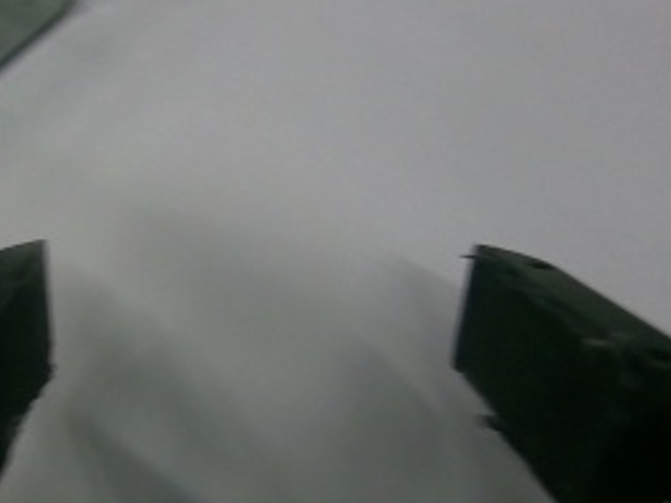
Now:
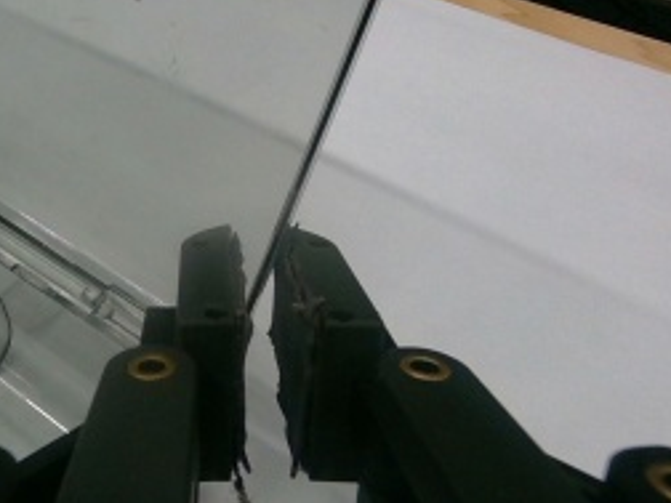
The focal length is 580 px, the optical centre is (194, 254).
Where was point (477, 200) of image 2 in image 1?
out of view
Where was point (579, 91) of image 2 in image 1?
out of view
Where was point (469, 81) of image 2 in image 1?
out of view
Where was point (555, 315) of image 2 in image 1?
out of view
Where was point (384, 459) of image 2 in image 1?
on the gripper
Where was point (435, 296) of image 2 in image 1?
out of view
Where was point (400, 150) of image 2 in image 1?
out of view
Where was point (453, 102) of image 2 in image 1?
out of view
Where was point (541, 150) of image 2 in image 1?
out of view
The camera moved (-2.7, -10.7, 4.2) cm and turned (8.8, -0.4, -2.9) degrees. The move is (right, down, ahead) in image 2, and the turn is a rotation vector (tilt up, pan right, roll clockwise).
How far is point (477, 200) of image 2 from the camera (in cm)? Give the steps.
Match in image 1: out of view, so can't triangulate
Estimated depth ≈ 20.8 cm
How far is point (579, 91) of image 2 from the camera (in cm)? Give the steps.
Match in image 1: out of view, so can't triangulate
Estimated depth ≈ 25.5 cm
